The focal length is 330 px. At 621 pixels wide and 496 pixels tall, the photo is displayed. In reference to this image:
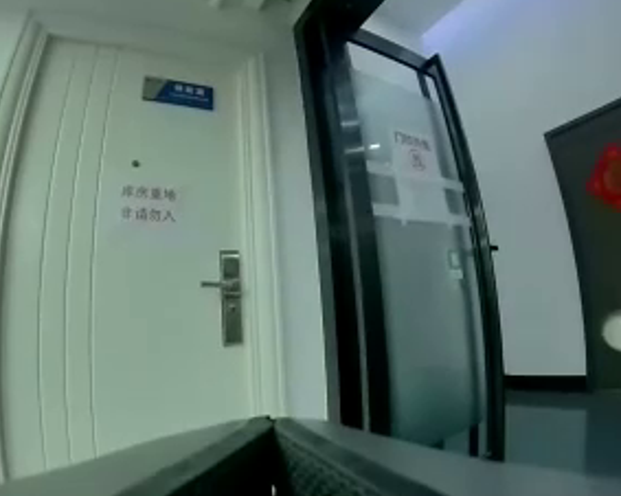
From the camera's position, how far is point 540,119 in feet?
10.534

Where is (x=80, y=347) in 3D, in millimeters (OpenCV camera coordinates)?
(-693, 307, 839)

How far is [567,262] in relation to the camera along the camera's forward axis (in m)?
2.953

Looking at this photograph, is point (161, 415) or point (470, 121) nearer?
point (161, 415)

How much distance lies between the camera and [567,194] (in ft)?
9.879

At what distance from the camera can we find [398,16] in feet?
13.174

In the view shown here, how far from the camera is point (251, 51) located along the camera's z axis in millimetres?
1471

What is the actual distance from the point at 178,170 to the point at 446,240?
3.997 ft

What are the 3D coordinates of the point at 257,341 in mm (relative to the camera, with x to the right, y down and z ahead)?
(-181, 328, 1119)

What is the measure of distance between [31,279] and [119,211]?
363 mm

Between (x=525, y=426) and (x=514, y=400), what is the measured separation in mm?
300

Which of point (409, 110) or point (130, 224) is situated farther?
point (409, 110)

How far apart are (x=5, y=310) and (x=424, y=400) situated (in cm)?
151.6

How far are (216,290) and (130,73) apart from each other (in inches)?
37.88

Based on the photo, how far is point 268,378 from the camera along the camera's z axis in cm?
109.4

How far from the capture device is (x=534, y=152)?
328.0 centimetres

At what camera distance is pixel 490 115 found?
368.3 cm

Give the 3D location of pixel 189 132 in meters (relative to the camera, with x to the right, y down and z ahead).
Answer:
(-0.475, -0.464, 1.221)

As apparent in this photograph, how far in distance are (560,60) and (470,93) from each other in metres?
1.168

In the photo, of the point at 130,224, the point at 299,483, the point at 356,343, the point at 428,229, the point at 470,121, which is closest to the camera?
the point at 299,483

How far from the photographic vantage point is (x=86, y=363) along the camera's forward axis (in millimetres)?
838

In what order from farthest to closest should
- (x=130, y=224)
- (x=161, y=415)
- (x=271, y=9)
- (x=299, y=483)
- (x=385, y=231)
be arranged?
(x=271, y=9), (x=385, y=231), (x=130, y=224), (x=161, y=415), (x=299, y=483)
